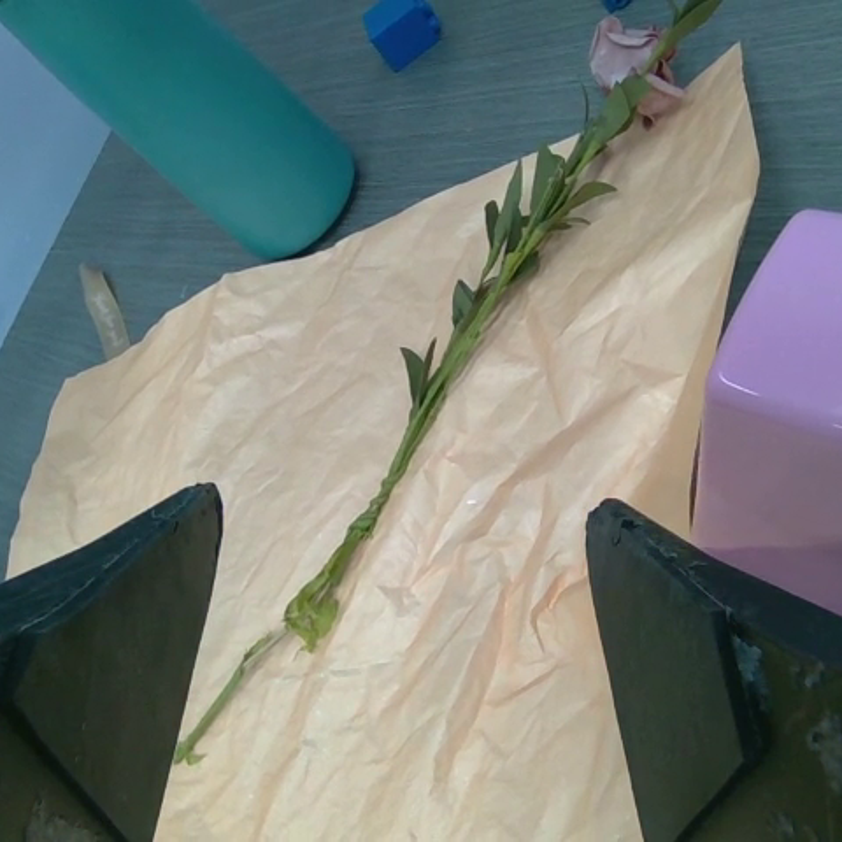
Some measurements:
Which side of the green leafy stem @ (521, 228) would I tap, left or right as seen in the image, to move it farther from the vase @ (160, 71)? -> left
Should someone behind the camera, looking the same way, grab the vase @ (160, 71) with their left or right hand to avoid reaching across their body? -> left
